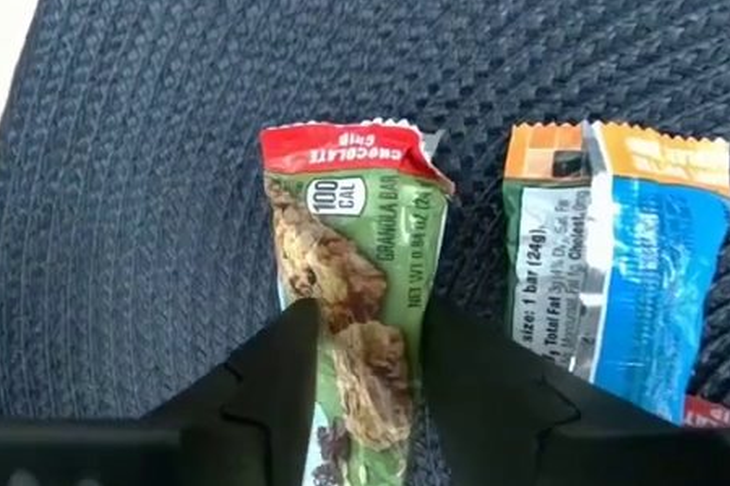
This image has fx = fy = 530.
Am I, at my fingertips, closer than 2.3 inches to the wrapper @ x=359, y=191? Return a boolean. true
